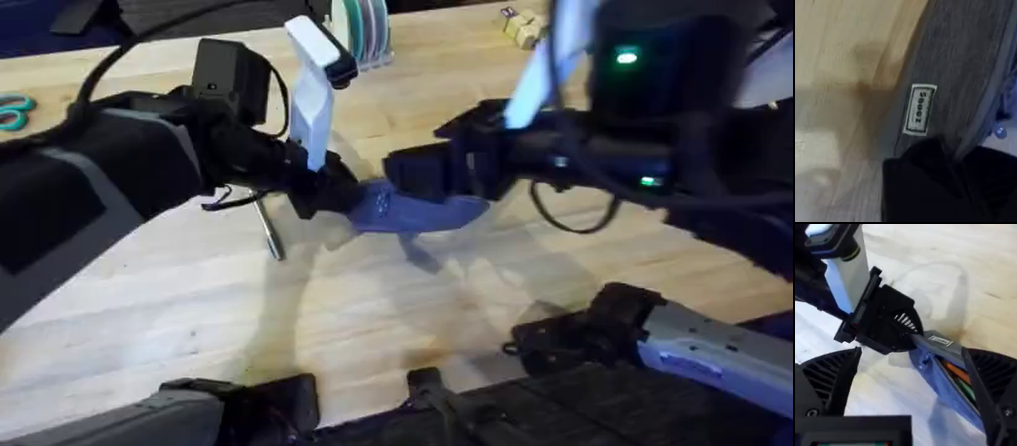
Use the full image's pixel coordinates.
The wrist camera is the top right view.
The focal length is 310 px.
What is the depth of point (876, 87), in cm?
26.2
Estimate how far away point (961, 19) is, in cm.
19.2
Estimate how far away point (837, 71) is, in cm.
25.7
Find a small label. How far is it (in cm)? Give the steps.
Location: (923, 108)
Edges: (913, 135), (924, 83)
Size in the image = sqrt((924 - 913)**2 + (135 - 83)**2) = 53 px
Physical size ~ 3.5 cm
Distance from the camera = focal length * physical size / size in the image = 310 * 3.5 / 53 = 20.5 cm
